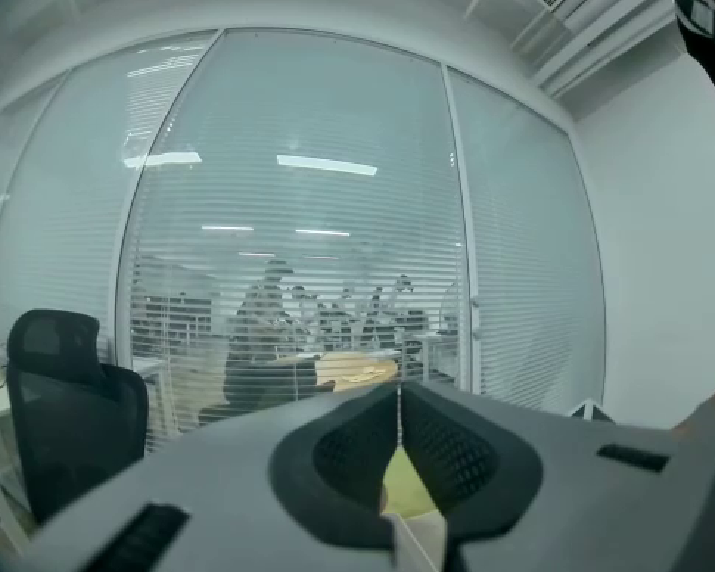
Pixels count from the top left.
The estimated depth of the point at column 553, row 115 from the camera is 915 mm.
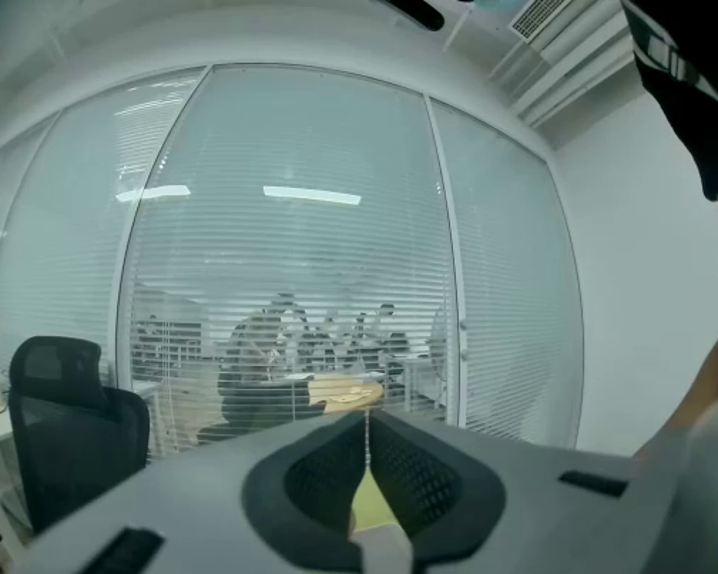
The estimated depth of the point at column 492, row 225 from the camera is 817 mm.
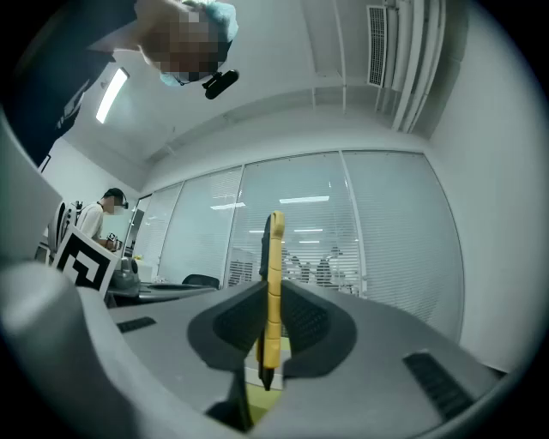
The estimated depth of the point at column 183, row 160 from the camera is 2038 mm.
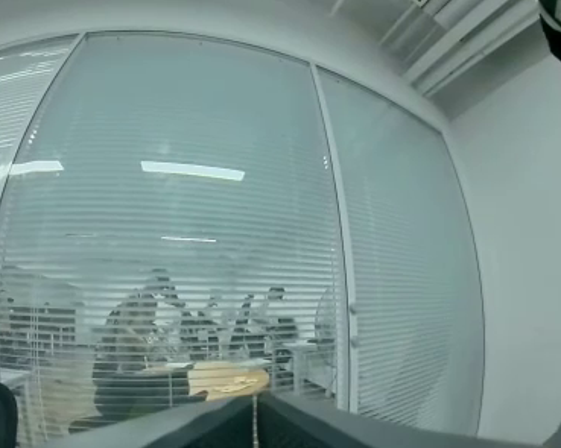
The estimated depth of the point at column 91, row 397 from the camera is 342 mm.
